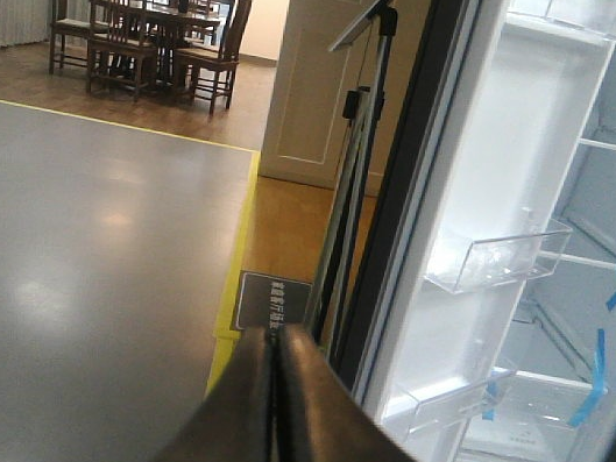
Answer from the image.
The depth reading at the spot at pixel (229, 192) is 10.5ft.
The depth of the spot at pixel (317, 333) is 4.6ft.
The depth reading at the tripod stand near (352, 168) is 4.0ft.
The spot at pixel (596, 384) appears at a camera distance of 4.5ft.
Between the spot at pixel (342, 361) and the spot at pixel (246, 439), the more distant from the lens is the spot at pixel (342, 361).
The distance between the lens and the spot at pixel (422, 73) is 2.6ft.
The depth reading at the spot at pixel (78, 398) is 4.8ft.
